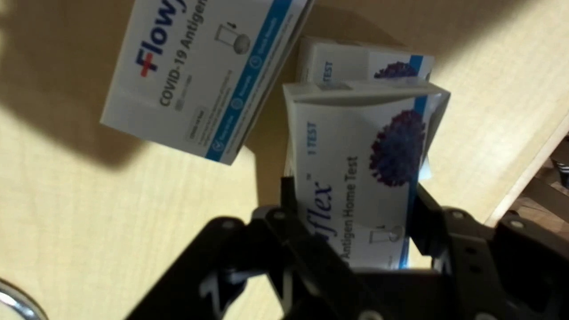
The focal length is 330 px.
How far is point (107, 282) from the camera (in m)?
0.232
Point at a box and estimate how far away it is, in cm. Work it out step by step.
Location: (206, 49)
Edges: (125, 37), (272, 83)
Span in the image = sqrt((272 - 125)**2 + (83 - 37)**2) = 154 px
True span ~ 6.6 cm
Depth = focal length * true span / span in the image = 330 * 6.6 / 154 = 14.1 cm
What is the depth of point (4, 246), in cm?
20.3
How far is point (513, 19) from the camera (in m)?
0.197
